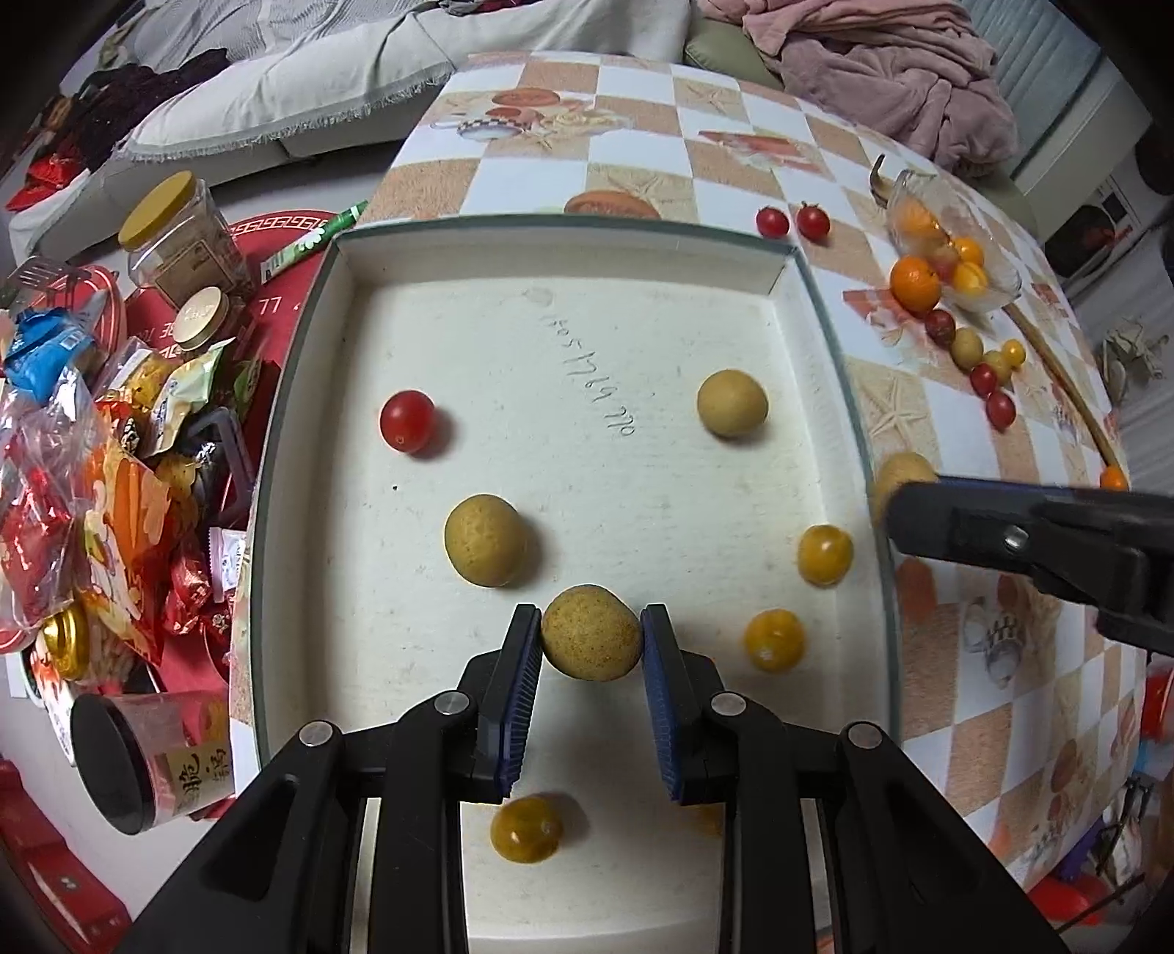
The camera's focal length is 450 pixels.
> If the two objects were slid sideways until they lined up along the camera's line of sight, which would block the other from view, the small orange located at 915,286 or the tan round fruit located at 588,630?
the tan round fruit
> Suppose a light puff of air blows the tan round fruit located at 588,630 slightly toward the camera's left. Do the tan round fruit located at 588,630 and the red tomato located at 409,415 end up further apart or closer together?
closer together
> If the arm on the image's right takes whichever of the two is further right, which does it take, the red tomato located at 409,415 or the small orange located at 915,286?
the small orange
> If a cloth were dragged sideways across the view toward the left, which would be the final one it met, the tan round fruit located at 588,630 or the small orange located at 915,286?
the tan round fruit
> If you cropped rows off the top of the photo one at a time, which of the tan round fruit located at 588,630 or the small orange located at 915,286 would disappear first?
the small orange
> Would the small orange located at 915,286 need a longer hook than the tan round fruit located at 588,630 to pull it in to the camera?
yes
